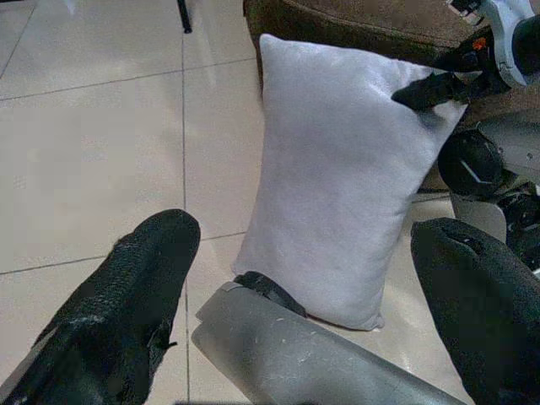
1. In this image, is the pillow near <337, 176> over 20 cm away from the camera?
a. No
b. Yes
b
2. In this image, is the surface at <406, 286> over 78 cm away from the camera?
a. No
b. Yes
a
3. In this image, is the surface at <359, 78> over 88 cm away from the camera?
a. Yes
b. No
b
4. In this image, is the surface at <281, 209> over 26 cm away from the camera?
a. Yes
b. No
a
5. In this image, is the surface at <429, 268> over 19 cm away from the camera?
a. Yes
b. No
b
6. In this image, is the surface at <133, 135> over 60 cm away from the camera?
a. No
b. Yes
b
